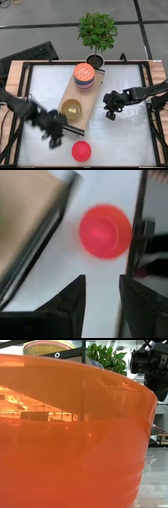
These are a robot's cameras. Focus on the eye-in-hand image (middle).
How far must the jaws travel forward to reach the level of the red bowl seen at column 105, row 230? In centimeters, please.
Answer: 29 cm.
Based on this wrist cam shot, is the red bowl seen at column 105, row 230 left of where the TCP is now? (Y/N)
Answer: N.
